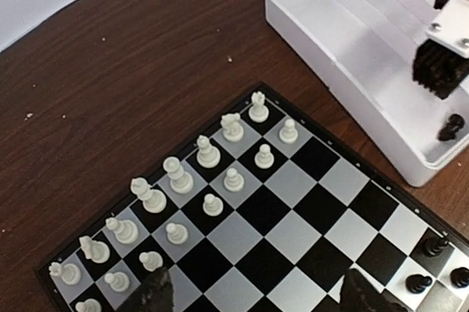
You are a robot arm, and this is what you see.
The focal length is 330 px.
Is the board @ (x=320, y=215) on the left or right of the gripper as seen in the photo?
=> right
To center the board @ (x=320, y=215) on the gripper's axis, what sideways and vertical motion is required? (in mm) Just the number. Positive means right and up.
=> 49, -86
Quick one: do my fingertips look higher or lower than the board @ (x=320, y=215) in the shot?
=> lower
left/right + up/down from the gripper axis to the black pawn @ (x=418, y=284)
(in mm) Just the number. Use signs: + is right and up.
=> 120, -110
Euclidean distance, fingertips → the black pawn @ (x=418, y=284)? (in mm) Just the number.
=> 178
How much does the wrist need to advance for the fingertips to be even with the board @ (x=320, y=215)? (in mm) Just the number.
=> 130
